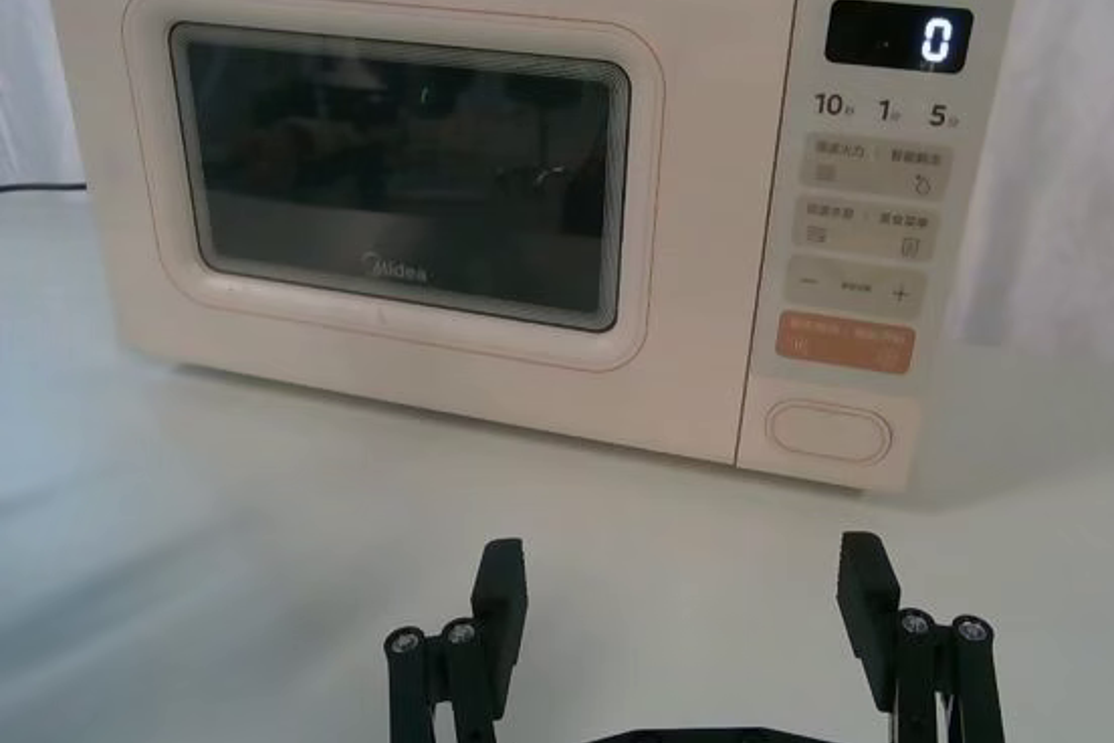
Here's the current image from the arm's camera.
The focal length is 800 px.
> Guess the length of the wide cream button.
59 mm
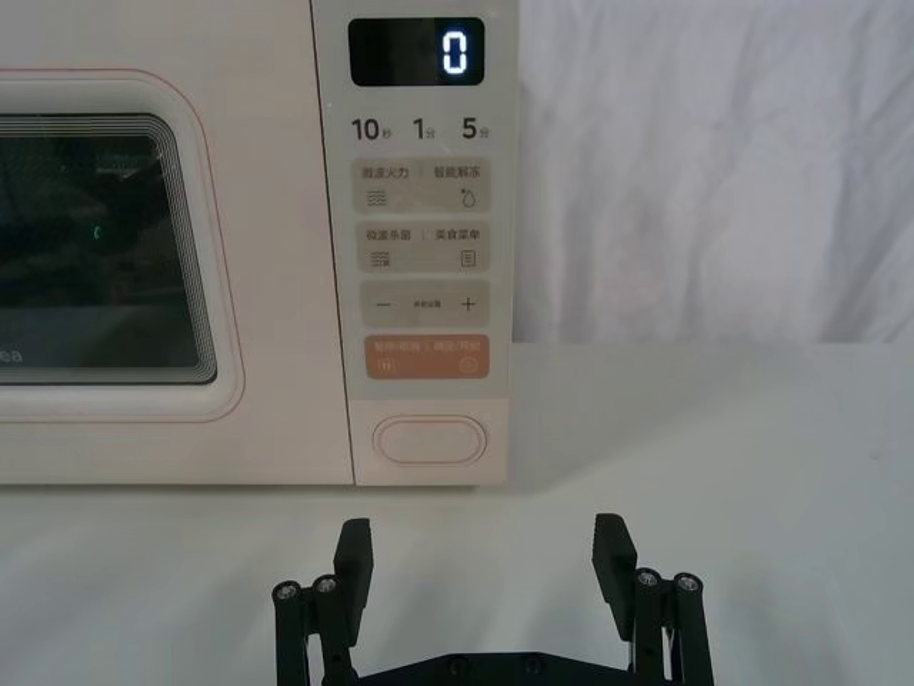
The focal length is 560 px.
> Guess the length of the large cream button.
57 mm
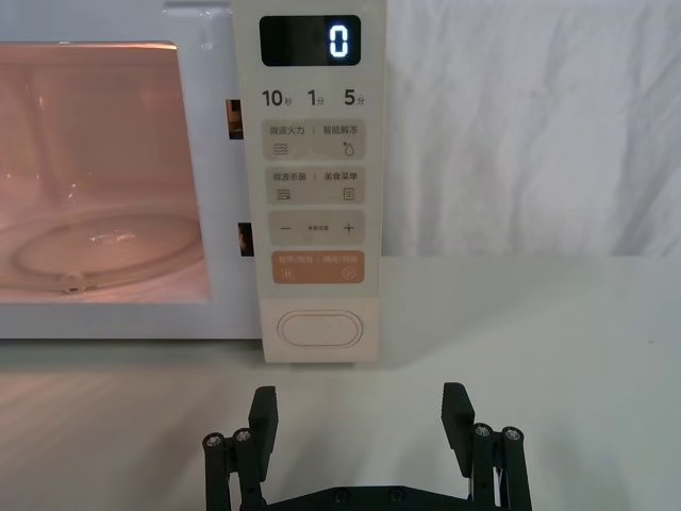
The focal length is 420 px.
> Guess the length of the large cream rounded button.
58 mm
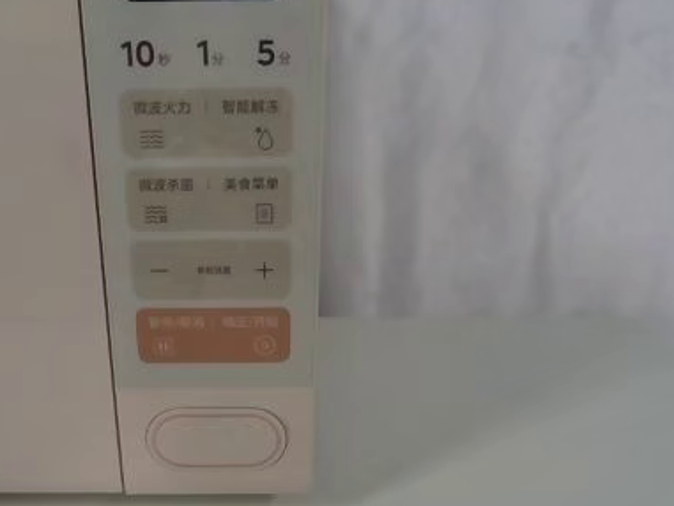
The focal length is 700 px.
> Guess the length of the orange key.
59 mm
